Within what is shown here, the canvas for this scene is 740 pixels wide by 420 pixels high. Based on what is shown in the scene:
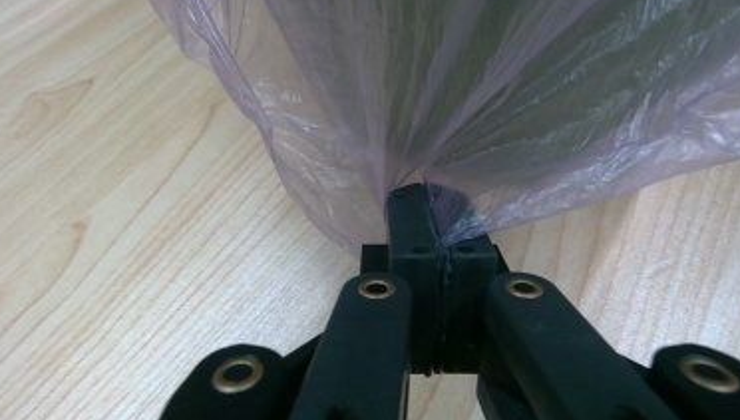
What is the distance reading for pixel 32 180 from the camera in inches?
6.62

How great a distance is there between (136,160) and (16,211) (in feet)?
0.145

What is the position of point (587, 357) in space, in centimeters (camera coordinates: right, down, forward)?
(3.0, 2.0, 5.7)

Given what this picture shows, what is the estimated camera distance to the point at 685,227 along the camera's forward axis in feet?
0.415

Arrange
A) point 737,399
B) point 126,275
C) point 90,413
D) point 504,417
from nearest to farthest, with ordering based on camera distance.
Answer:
1. point 737,399
2. point 504,417
3. point 90,413
4. point 126,275

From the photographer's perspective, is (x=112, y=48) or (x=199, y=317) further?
(x=112, y=48)

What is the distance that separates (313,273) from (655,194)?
111 mm

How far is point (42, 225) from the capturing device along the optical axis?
0.156 metres

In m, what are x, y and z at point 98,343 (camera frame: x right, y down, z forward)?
(-0.081, 0.040, 0.131)

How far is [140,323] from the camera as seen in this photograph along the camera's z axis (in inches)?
5.23

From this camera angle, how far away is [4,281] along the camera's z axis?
0.146m

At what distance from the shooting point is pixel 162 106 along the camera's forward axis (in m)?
0.181

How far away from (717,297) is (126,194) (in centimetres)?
19.2

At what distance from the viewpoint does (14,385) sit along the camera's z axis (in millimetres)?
128

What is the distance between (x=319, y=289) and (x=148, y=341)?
0.052 meters

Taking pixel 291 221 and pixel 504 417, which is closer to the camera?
pixel 504 417

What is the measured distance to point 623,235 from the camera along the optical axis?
0.128m

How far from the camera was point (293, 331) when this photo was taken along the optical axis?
0.125 meters

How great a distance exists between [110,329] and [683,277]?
0.170m

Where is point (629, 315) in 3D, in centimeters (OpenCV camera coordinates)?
(7.2, 2.9, 11.6)

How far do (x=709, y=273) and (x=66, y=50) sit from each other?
0.273 m

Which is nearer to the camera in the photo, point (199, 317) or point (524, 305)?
point (524, 305)

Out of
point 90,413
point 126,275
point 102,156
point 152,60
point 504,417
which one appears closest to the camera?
point 504,417
